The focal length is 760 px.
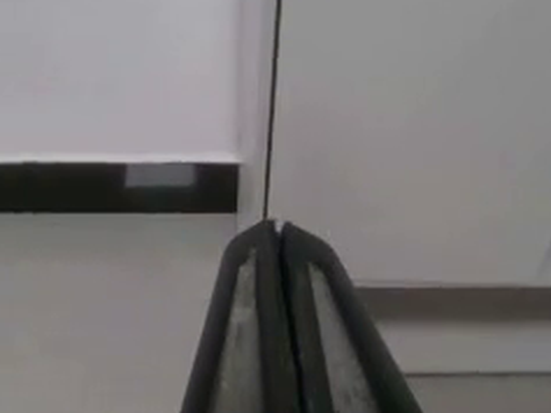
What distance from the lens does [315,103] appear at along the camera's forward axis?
1.535ft

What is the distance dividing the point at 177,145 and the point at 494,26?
37.0 cm

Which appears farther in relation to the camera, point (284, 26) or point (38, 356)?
point (38, 356)

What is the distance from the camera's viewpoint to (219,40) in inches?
26.92

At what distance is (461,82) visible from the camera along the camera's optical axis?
468 millimetres

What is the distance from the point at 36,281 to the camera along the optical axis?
702mm

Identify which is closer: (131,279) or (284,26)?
(284,26)

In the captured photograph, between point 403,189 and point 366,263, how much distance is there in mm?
70

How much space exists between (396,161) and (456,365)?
24.7 centimetres

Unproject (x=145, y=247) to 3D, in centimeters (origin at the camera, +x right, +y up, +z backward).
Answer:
(-13.1, -4.1, -74.5)

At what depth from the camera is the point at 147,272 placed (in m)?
0.723

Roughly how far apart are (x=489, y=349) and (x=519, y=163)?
0.731 feet

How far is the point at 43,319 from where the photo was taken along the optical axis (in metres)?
0.670

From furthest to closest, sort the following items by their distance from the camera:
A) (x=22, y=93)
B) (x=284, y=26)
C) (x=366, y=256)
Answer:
(x=22, y=93)
(x=366, y=256)
(x=284, y=26)

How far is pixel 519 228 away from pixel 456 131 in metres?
0.102

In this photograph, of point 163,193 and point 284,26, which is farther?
point 163,193

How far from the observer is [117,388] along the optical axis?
62.3 cm

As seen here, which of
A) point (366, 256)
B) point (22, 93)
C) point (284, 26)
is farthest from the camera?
point (22, 93)

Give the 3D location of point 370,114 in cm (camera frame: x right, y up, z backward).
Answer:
(5.6, 5.5, -47.6)

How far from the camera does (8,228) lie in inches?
29.52

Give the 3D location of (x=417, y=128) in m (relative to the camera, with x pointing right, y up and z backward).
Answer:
(0.086, 0.047, -0.487)

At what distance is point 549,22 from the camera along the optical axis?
1.472 feet

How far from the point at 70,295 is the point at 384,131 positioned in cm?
35.6
